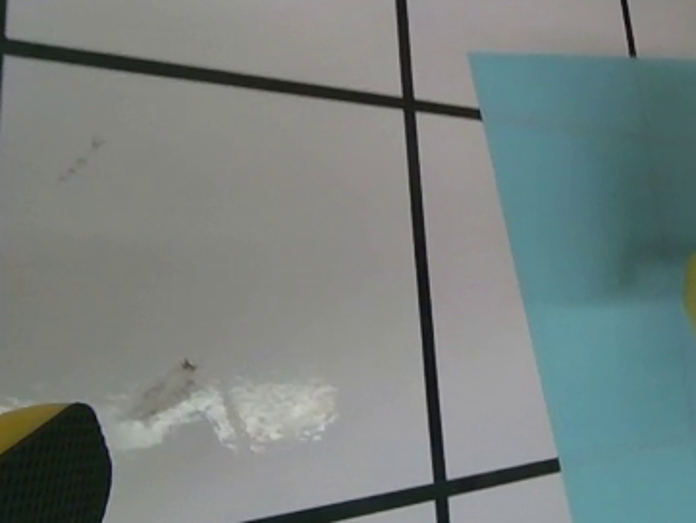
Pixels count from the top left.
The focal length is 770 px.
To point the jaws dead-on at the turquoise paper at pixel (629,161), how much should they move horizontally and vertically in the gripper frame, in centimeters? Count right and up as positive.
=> [5.5, -4.3]
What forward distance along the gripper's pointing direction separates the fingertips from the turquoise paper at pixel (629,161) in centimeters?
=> 16.7
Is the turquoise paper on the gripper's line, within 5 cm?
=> No
